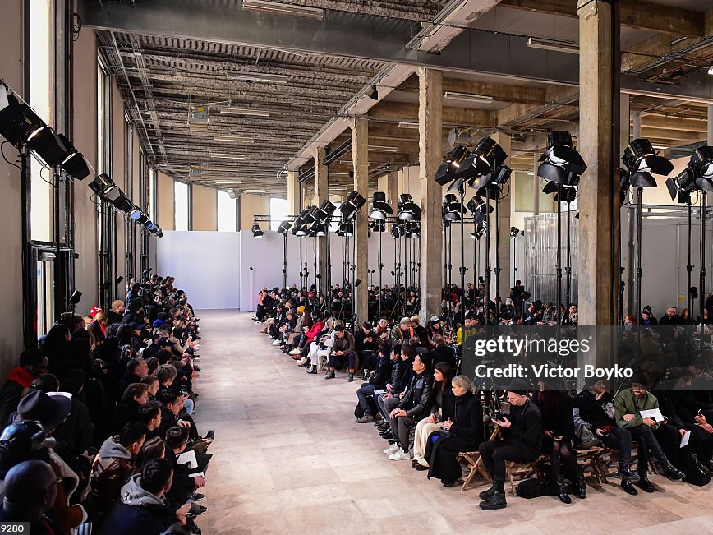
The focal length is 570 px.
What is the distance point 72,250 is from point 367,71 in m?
6.57

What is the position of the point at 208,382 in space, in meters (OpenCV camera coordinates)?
(-2.37, 1.84, 9.22)

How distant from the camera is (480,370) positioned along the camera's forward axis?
612cm

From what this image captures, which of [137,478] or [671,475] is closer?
[137,478]

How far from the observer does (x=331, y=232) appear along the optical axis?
19.5 m

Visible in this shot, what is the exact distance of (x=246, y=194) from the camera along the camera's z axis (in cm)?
3230

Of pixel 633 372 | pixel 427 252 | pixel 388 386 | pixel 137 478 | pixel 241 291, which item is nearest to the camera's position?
pixel 137 478

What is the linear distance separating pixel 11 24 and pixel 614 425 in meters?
6.22

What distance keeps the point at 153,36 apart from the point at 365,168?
246 inches

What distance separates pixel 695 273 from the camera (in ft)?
45.3

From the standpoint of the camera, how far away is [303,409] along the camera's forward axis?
751 cm

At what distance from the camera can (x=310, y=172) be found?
843 inches

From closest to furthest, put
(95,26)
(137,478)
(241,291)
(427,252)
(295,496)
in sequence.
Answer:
(137,478)
(295,496)
(95,26)
(427,252)
(241,291)

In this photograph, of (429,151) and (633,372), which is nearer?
(633,372)

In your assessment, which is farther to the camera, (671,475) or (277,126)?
(277,126)

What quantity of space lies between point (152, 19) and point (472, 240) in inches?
548

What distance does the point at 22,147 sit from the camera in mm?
4466

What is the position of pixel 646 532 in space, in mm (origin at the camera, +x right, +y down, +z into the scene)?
(2068, 1889, 3967)

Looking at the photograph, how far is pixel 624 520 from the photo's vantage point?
4.18m

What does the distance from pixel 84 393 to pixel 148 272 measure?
12.9 metres

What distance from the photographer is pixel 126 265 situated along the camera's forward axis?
13.4 meters

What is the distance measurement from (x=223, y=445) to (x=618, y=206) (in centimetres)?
494

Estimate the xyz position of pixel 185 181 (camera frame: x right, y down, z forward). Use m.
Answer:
(-8.31, -4.20, 27.94)
